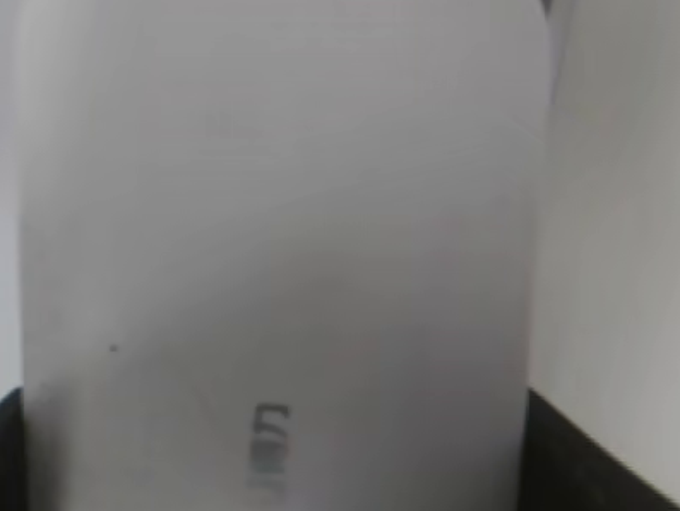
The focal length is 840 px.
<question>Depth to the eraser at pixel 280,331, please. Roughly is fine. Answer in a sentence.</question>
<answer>Looking through the camera, the eraser at pixel 280,331 is about 4 in away.</answer>
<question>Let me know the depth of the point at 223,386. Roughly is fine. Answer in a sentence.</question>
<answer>By my estimate, the point at 223,386 is 4 in from the camera.</answer>
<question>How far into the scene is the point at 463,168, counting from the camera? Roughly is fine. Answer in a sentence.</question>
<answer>The distance between the lens and the point at 463,168 is 4 in.</answer>
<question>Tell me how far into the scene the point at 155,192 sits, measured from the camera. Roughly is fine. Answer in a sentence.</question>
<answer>From the lens, the point at 155,192 is about 4 in away.</answer>
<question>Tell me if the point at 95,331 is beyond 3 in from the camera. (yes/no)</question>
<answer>Yes.</answer>
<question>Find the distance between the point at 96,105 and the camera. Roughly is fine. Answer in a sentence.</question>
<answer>Measured from the camera, the point at 96,105 is 4 in away.</answer>
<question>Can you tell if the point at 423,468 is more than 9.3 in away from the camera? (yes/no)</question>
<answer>No.</answer>
